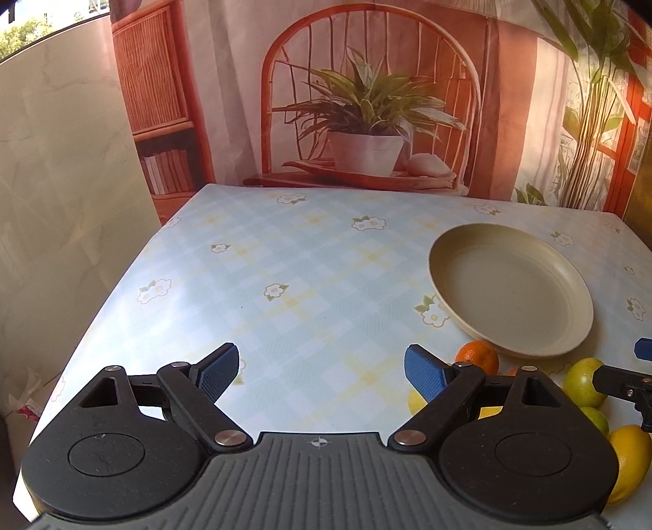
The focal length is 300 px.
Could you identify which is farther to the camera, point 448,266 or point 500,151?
point 500,151

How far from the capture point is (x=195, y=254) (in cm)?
36.4

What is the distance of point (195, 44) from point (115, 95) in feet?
1.23

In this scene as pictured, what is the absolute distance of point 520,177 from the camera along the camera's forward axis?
1.702 ft

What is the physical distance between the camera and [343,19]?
1.219 feet

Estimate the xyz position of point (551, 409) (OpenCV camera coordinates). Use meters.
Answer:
(0.062, 0.036, 0.059)

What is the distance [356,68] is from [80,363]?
22.85 inches

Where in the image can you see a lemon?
[629,460]

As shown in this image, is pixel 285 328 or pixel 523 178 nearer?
pixel 285 328

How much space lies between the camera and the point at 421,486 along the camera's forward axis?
0.04m

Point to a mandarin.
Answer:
(476, 357)

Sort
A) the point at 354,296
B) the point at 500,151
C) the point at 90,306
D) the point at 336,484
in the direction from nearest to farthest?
the point at 336,484
the point at 354,296
the point at 500,151
the point at 90,306

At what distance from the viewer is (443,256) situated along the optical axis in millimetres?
309

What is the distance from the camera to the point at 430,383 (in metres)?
0.11

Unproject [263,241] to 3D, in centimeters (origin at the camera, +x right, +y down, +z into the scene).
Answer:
(-7.0, -4.3, 37.6)

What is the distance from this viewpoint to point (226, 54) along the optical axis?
43.0cm

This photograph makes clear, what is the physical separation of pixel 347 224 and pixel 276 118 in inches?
11.24

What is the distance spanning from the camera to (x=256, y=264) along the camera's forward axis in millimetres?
342

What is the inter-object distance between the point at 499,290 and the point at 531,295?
4.2 centimetres

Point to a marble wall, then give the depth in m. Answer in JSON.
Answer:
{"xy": [61, 203], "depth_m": 0.599}
